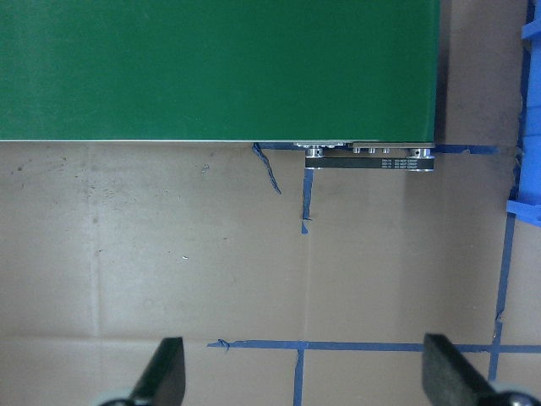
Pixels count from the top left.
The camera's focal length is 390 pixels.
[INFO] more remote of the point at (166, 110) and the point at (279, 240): the point at (279, 240)
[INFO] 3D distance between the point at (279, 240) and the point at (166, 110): 19 centimeters
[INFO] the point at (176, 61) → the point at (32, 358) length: 40 centimeters
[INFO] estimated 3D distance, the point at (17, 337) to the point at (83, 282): 11 centimeters
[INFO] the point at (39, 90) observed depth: 37 centimeters
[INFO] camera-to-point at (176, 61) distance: 37 centimeters
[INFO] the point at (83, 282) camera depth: 47 centimeters
